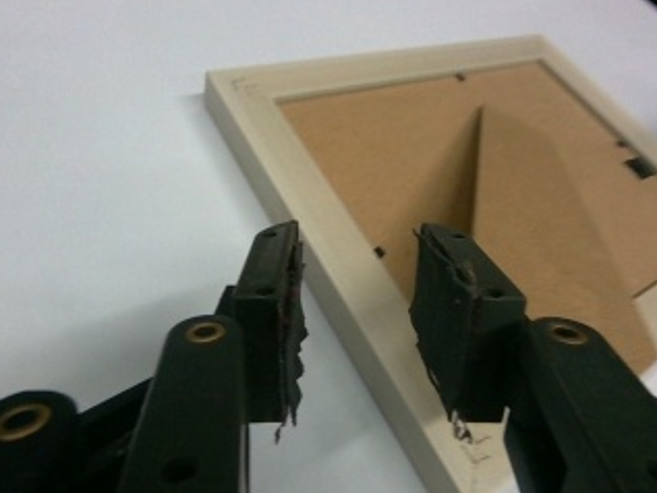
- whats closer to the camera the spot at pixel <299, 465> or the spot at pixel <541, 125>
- The spot at pixel <299, 465>
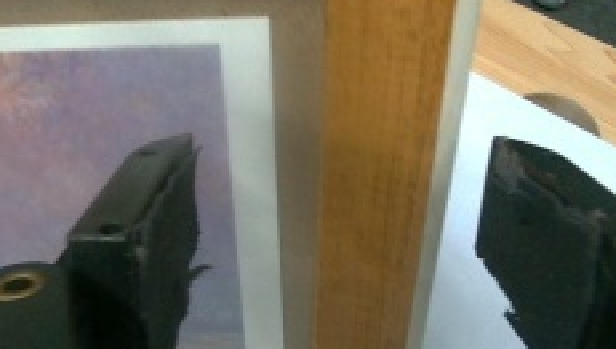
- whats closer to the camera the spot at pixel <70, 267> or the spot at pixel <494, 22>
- The spot at pixel <70, 267>
